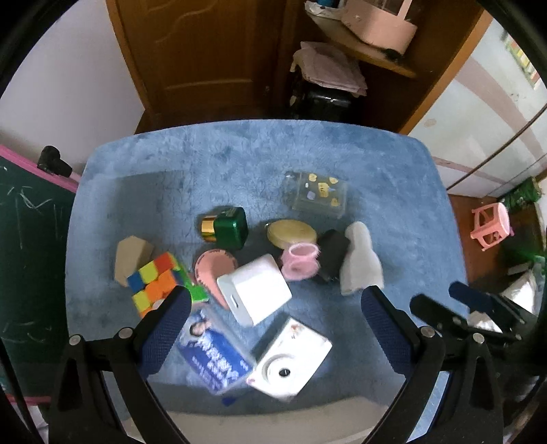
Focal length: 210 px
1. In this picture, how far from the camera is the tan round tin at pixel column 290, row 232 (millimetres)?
231 millimetres.
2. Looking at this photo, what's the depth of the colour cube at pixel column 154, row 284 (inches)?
The camera is 6.5 inches from the colour cube at pixel column 154, row 284.
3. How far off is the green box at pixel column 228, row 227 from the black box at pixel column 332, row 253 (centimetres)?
Roughly 11.4 centimetres.
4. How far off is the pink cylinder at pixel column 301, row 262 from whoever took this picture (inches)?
About 5.6 inches.
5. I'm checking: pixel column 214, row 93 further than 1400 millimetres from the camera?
No
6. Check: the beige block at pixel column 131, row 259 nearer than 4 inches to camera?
No
